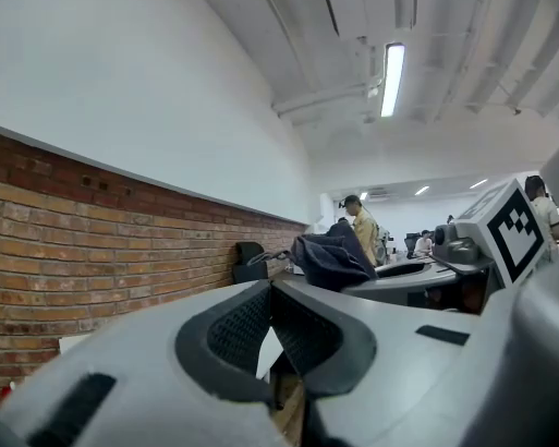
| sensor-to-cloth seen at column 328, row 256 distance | 14 cm |
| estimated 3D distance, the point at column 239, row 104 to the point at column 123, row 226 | 121 cm |
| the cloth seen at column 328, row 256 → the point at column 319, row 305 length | 7 cm |
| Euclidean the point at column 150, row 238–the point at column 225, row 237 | 56 cm |
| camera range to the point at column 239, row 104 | 112 cm |
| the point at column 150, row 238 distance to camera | 68 cm |
